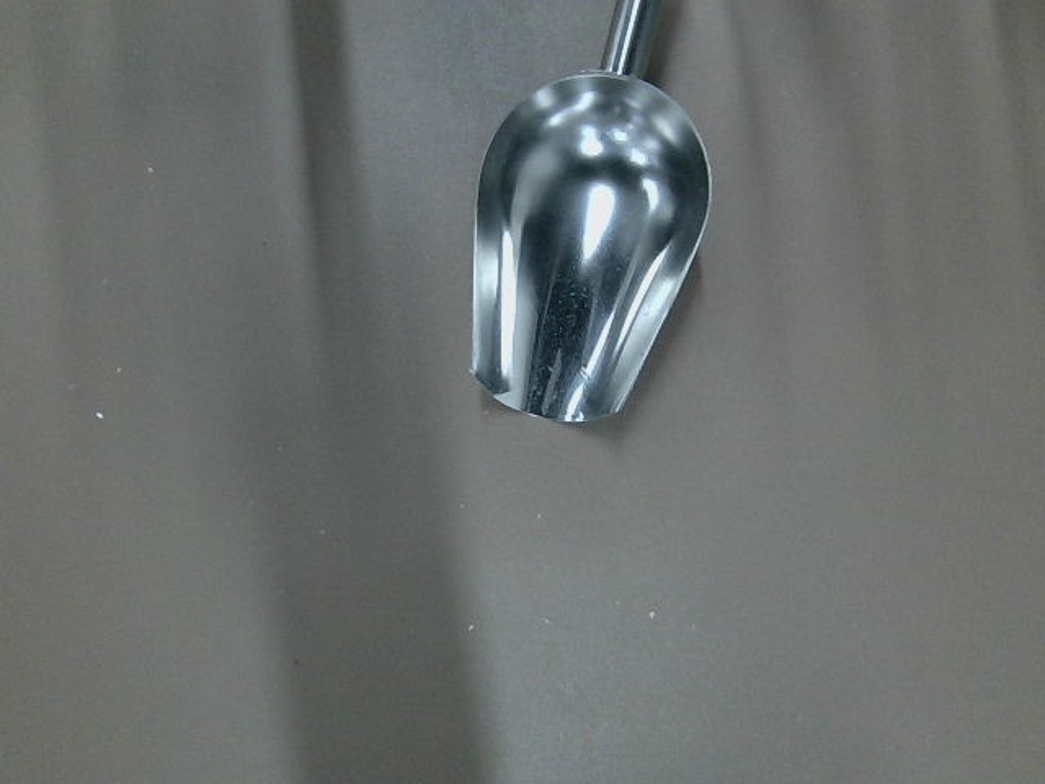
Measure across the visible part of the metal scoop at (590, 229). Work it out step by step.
True size ≈ 16.2 cm
Endpoints: (575, 420), (606, 47)
Size in pixels = sqrt((606 - 575)^2 + (420 - 47)^2) = 374 px
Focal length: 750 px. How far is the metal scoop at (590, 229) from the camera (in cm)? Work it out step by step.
Distance from the camera = focal length * true size / size in pixels = 750 * 16.2 / 374 = 32.5 cm
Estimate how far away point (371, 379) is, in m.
0.357
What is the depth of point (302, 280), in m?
0.358
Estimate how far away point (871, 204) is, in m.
0.351
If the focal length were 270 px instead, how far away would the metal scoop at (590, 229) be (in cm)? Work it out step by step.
Distance from the camera = focal length * true size / size in pixels = 270 * 16.2 / 374 = 11.7 cm
